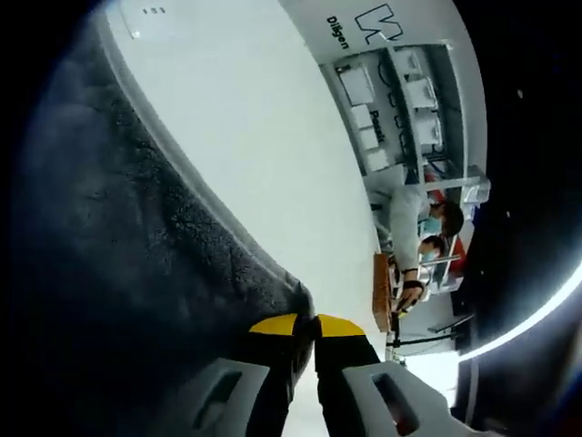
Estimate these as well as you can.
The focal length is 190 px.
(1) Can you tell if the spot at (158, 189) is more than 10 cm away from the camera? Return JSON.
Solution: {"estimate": false}
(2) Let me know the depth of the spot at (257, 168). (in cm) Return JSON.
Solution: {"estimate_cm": 15.0}
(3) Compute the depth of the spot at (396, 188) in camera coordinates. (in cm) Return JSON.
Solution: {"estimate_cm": 102.0}
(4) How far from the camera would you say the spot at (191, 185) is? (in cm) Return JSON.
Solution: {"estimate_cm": 8.1}
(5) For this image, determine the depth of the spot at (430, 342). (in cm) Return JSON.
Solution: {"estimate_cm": 378.1}
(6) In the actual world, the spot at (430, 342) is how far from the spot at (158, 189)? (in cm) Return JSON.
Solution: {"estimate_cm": 620.9}
